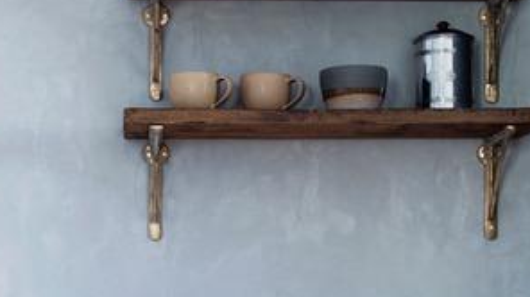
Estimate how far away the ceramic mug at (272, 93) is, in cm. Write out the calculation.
Opposite edges: (238, 89), (307, 89)
Physical span ≈ 12.2 cm
Apparent span = 307 - 238 = 69 px
Focal length ≈ 1500 px
Distance = focal length × physical span / apparent span = 1500 × 12.2 / 69 = 265.2 cm
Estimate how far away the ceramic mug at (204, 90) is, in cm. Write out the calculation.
Opposite edges: (167, 89), (233, 89)
Physical span ≈ 11.5 cm
Apparent span = 233 - 167 = 66 px
Distance = focal length × physical span / apparent span = 1500 × 11.5 / 66 = 261.4 cm
